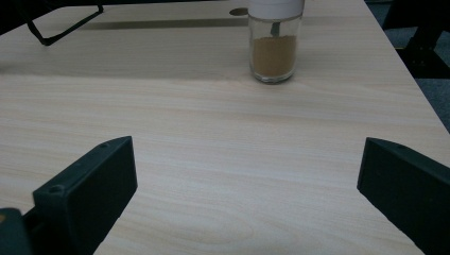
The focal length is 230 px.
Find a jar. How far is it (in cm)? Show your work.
Location: (274, 14)
Opposite edges: (249, 41), (296, 41)
Apparent size = 296 - 249 = 47 px
True size ~ 5.0 cm
Distance = focal length * true size / apparent size = 230 * 5.0 / 47 = 24.5 cm
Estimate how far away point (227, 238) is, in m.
0.155
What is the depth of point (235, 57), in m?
0.330
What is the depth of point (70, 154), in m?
0.225
